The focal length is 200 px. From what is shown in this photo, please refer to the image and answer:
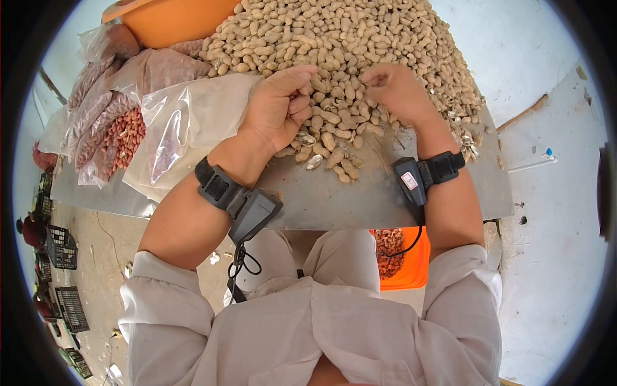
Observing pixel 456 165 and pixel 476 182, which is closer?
pixel 456 165

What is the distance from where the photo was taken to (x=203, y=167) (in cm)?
19.0

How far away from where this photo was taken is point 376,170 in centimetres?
28.4

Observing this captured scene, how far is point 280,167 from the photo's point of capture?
0.898ft

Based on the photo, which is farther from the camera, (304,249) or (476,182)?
(304,249)

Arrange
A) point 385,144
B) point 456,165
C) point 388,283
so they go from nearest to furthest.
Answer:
point 456,165 → point 385,144 → point 388,283

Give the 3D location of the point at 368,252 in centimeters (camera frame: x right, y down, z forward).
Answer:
(15.9, 17.0, 52.5)

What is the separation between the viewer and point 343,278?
0.471m

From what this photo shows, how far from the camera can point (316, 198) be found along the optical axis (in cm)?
26.6

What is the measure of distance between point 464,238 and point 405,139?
0.193 meters

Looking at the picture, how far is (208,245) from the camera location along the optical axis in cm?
20.7

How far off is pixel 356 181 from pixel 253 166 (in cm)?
14.3

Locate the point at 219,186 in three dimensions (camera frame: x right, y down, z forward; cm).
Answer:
(-9.5, -0.6, 18.7)

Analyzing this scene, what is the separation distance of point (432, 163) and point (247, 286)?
472 mm

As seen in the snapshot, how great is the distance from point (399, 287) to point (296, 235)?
0.628 meters

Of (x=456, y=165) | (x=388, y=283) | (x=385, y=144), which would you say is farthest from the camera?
(x=388, y=283)

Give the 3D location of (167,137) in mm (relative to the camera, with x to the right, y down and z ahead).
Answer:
(-206, -78, 214)

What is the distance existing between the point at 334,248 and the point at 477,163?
440 millimetres

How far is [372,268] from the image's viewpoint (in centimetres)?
51.5

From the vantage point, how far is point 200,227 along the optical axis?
0.623 ft

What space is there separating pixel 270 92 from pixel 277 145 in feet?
0.205

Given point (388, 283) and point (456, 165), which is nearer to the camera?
point (456, 165)

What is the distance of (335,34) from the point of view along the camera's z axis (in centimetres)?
28.9
